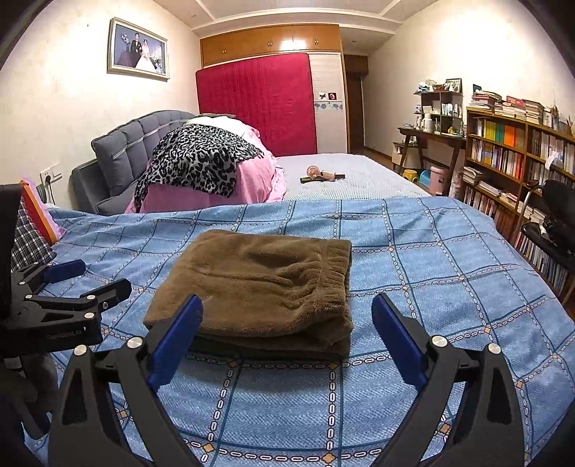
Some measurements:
I'm wondering how far the surface at (x=353, y=185) is from the surface at (x=219, y=107).
1: 108.5 cm
2: 283.1 cm
3: 175.3 cm
2
Is the surface at (x=219, y=107) further away from the camera than the surface at (x=268, y=331)?
1: Yes
2: No
1
What is the distance between the camera and the surface at (x=343, y=82)?
1: 524.7 cm
2: 306.9 cm
3: 179.6 cm
2
Please give distance of the surface at (x=343, y=82) from the surface at (x=118, y=231).
1: 865.1 cm
2: 394.7 cm
2
